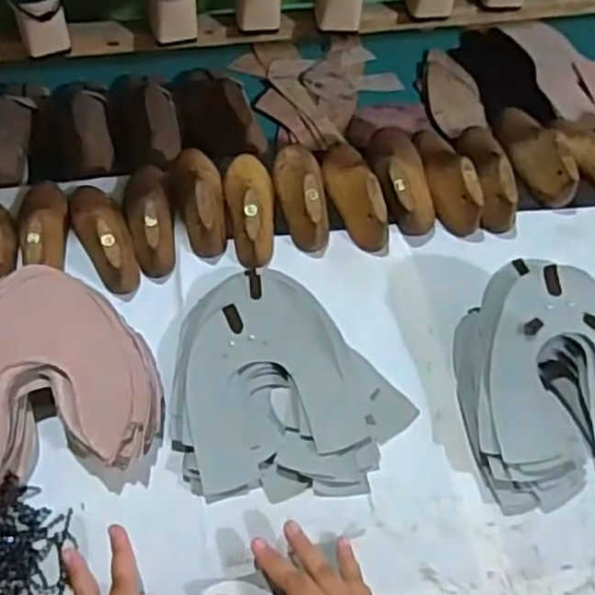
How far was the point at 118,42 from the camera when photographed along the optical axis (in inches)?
29.97

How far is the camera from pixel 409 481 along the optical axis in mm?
644

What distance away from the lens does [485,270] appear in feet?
2.448

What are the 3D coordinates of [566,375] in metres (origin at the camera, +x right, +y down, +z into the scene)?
(0.248, 0.073, 0.700)

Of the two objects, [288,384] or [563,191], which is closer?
[288,384]

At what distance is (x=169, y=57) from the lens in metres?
1.050

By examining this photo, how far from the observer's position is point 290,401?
2.168ft

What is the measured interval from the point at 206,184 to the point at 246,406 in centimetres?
24.3

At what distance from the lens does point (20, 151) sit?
34.37 inches

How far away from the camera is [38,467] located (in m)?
0.615

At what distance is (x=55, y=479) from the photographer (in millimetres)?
613

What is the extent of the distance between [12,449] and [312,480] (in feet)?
0.876

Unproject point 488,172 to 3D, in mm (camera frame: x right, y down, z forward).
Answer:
(197, -131, 777)

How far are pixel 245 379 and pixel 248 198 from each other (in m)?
0.185

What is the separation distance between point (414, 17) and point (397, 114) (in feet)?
0.910

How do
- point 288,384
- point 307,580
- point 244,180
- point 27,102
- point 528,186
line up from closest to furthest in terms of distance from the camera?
point 307,580, point 288,384, point 244,180, point 528,186, point 27,102

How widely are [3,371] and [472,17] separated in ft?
2.078

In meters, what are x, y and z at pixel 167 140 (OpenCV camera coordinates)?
(-0.162, -0.194, 0.863)

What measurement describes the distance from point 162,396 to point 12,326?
0.152 m

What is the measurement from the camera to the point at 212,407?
2.106 ft

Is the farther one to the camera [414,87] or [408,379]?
[414,87]

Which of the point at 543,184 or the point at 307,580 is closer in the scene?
the point at 307,580

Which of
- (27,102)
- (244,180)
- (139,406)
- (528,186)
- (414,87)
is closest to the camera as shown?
(139,406)
